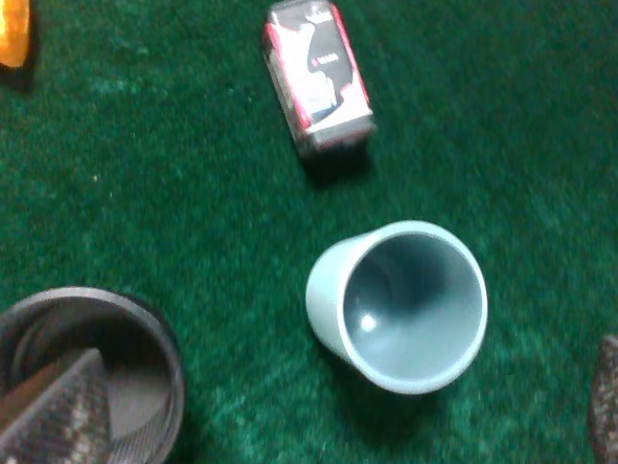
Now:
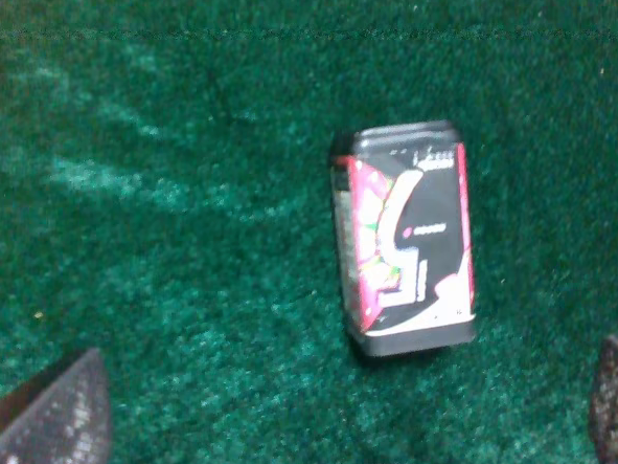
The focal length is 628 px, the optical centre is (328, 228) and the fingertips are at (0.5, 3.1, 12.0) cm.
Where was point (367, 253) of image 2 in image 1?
[293, 79]
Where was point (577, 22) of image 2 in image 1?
out of view
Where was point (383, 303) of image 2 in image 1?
[310, 108]
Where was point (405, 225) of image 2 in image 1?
[311, 58]
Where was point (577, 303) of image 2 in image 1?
[453, 120]
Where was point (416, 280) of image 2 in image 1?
[328, 90]
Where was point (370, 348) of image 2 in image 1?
[310, 145]
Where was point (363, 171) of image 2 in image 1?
[277, 29]
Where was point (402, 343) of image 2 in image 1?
[329, 134]
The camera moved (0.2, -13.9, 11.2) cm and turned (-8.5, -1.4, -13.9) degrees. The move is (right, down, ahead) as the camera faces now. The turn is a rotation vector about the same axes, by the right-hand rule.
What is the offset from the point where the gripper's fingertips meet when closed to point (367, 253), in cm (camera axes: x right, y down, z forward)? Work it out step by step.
Same point in image 1: (293, 79)
Lens distortion: small
Corrected for the turn = (293, 79) rotated by (8.5, 1.4, 13.9) degrees = (357, -25)
Disparity in y = -25 - 253 = -278 px
Pixels from centre = -25 - 228 = -253 px
Depth = (focal length × move down - pixels from centre × move ahead) / disparity = (628 × (-13.9) - (-253) × 11.2) / (-278) = (-8729.2 - (-2833.6)) / (-278) = -5895.6 / (-278) = 21.2 cm
Right of the camera = (x - centre x) × depth / focal length = (367 - 328) × 21.2 / 628 = 1.3 cm
Down from the camera = (y - centre y) × depth / focal length = (253 - 228) × 21.2 / 628 = 0.8 cm
Offset = (right, down, depth) - fingertips = (1.3, 0.8, 21.2) - (0.5, 3.1, 12.0) = (0.8, -2.3, 9.2) cm
If I closed now, would that point be between the fingertips? no
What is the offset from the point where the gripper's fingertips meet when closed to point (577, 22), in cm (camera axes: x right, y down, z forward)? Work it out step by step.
Same point in image 1: out of view, so can't triangulate
Depth by eye ≈ 26.6 cm
Right of the camera ≈ 10.4 cm
Down from the camera ≈ -8.6 cm
Offset = (right, down, depth) - fingertips = (10.4, -8.6, 26.6) - (0.5, 3.1, 12.0) = (9.9, -11.7, 14.6) cm
If I closed now, would that point be between the fingertips? no
